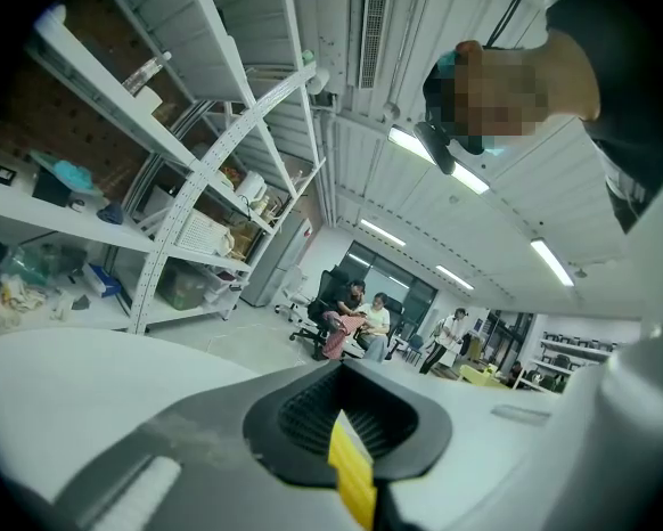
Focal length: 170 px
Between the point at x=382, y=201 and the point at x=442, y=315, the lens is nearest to the point at x=382, y=201.
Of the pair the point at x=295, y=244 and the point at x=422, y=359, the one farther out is the point at x=422, y=359.
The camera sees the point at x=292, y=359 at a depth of 1.51 m.
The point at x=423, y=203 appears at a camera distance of 2.67 m.
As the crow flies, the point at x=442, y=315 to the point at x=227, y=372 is 5.45 m.
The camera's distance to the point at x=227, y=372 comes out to 0.22 m.
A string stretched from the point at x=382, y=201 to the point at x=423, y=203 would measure 0.88 m.
